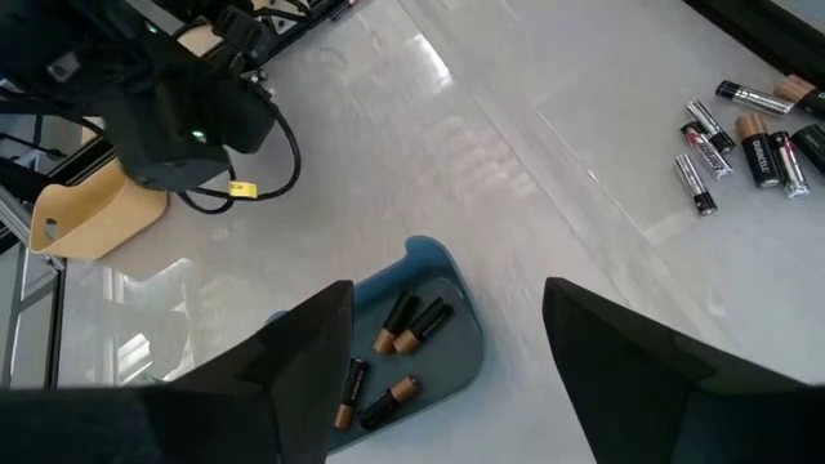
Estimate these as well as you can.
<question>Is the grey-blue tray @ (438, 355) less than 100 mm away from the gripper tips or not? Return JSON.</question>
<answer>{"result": false}</answer>
